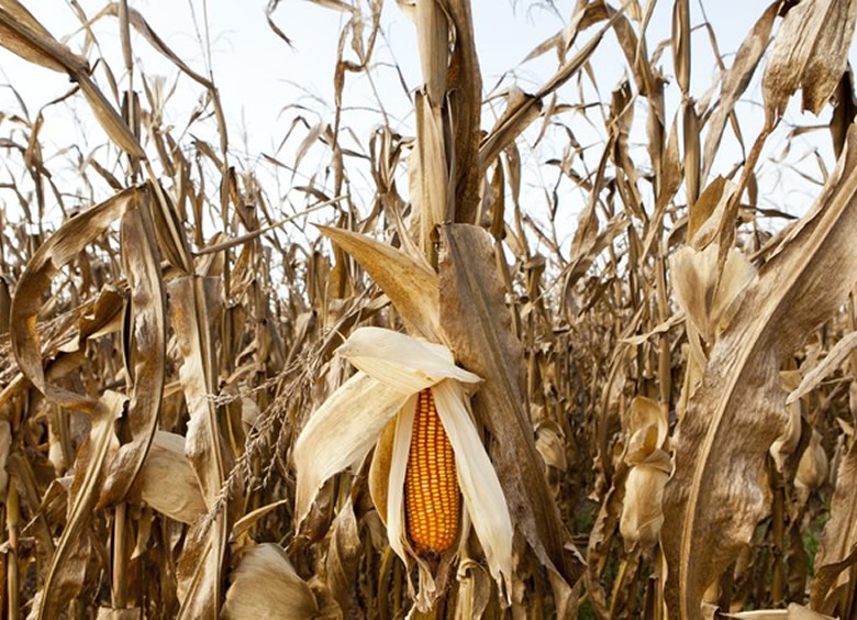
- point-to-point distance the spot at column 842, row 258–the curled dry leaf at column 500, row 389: 31.5cm
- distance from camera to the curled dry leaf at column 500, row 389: 101.9cm
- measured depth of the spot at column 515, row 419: 102.4cm
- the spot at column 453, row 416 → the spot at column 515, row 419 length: 6.1cm
